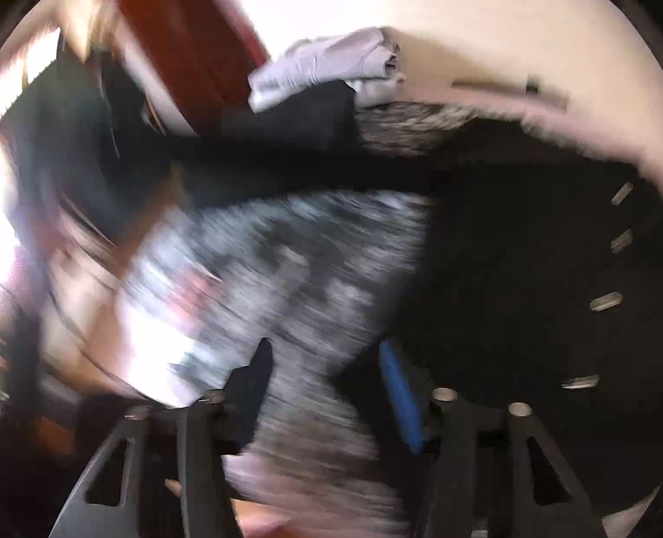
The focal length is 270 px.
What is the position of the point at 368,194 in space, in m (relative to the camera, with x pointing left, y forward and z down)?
(-0.050, 0.356, -0.102)

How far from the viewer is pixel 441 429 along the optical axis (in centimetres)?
6.3

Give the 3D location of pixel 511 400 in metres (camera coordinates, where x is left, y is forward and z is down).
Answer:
(-0.148, 0.163, 0.106)

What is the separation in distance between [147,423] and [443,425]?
0.09 m

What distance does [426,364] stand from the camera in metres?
0.21

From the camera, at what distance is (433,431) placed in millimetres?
64

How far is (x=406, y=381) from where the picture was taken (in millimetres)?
87

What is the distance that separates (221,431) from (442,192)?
335 millimetres

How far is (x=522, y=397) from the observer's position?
0.524 feet

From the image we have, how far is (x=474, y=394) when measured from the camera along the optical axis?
0.588ft

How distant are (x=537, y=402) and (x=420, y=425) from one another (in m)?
0.18

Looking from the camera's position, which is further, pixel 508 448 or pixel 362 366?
pixel 362 366

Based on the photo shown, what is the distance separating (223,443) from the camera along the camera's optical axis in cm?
6.3

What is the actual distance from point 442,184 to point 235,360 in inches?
13.13

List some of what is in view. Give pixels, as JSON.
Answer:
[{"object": "blanket", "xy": [298, 261]}, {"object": "garment", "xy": [527, 265]}]

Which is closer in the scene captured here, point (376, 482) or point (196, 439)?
point (196, 439)

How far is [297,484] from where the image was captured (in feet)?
0.60
